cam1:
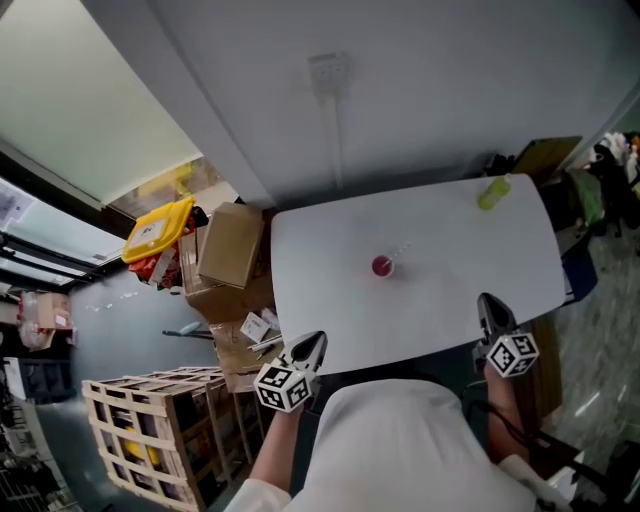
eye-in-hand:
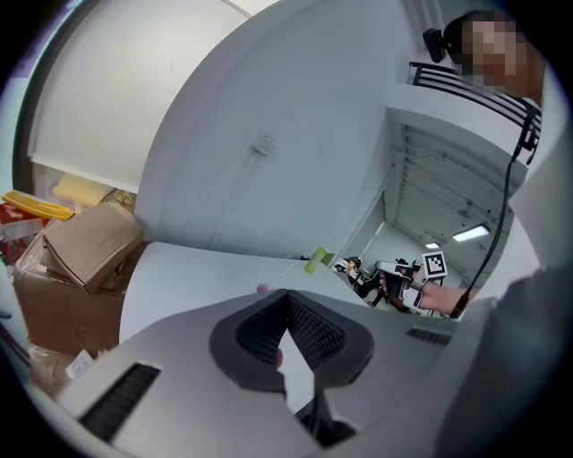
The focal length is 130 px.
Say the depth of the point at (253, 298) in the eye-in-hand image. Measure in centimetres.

Maybe 9.2 centimetres.

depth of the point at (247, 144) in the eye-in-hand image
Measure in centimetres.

It's roughly 47.2 centimetres from the lens.

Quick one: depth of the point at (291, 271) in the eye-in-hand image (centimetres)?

Approximately 72.4 centimetres.

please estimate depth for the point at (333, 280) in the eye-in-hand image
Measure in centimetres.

Maybe 89.7 centimetres.

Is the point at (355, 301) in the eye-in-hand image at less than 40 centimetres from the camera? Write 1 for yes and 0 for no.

0

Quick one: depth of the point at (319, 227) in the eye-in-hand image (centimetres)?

It's roughly 119.4 centimetres from the lens.

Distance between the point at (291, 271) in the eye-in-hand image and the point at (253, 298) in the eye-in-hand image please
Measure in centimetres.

Estimated: 66.2 centimetres.

